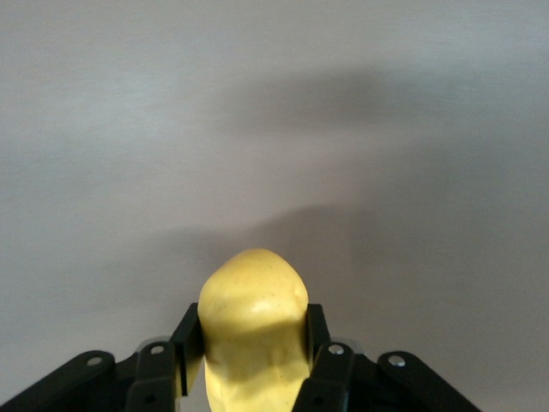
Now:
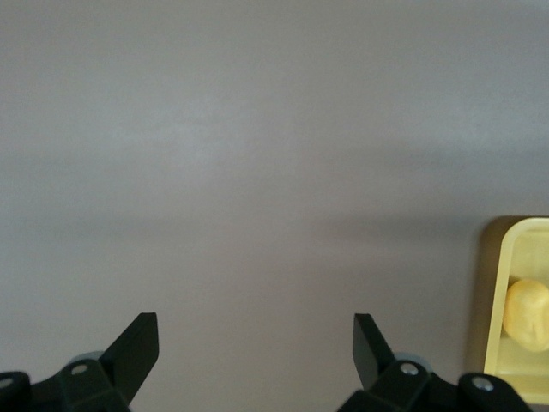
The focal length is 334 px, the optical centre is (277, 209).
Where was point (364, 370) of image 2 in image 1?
on the gripper
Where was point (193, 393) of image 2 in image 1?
out of view
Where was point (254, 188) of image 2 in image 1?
[250, 130]
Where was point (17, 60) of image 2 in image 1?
out of view
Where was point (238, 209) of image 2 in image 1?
[222, 186]
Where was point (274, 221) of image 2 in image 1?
[308, 199]
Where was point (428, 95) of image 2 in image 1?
out of view
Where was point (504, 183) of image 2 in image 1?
out of view
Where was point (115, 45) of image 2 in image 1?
out of view
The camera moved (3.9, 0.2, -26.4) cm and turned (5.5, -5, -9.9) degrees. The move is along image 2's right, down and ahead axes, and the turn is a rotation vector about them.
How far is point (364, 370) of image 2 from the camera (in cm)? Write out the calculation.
In image 1: it moves with the camera, so can't triangulate
Depth by eye ≈ 13.0 cm
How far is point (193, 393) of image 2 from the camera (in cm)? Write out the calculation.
In image 1: out of view, so can't triangulate
Depth by eye ≈ 52.5 cm
